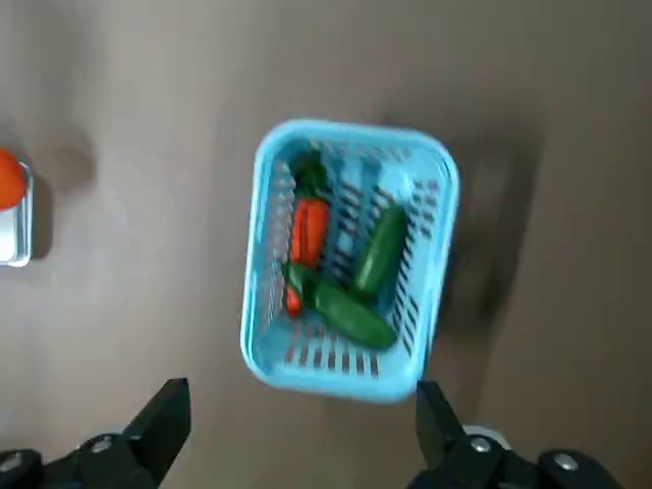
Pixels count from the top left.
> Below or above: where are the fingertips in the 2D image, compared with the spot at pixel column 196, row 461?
The fingertips appear above the spot at pixel column 196, row 461 in the 2D image.
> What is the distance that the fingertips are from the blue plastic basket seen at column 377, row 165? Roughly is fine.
41 centimetres from the fingertips.
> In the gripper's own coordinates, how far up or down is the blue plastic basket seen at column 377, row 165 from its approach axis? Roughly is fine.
Move the gripper 12 centimetres up.
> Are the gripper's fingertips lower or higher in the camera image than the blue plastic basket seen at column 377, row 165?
The gripper's fingertips are lower in the camera image.
